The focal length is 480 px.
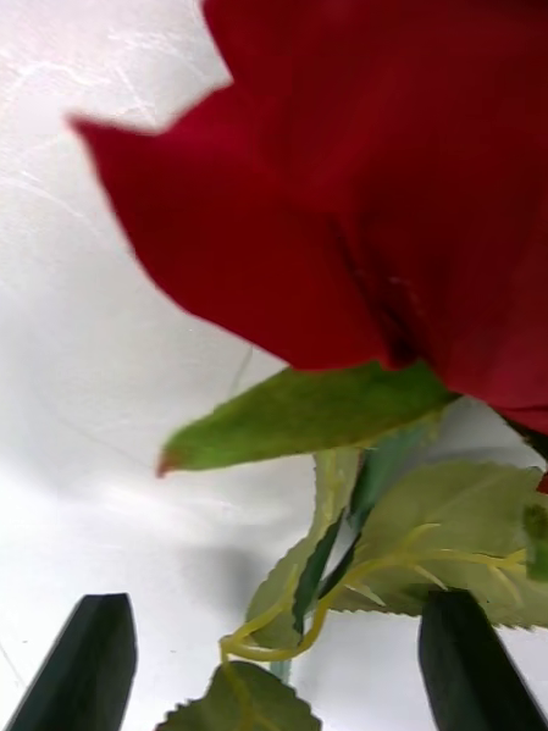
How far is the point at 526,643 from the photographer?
11.7 centimetres

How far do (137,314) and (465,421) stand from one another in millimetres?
68

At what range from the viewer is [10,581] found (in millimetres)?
146

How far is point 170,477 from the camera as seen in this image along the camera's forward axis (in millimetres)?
114

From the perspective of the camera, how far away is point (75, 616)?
96mm

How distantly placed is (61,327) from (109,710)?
7.7 centimetres

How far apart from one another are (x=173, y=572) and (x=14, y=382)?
0.214ft

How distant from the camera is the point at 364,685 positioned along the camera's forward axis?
13.6 centimetres

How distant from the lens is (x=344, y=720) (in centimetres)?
14.6

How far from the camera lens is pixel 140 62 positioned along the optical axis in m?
0.08

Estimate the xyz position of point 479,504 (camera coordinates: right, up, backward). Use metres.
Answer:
(0.042, -0.028, -0.098)

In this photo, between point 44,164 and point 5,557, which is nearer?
point 44,164

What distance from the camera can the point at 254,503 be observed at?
0.371 feet

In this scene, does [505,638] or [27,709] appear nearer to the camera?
[27,709]

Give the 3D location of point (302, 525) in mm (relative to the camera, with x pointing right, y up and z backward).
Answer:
(7, -38, -113)

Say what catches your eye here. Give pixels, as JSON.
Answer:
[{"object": "bloom", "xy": [382, 162]}]

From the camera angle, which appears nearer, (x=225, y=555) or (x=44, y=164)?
(x=44, y=164)
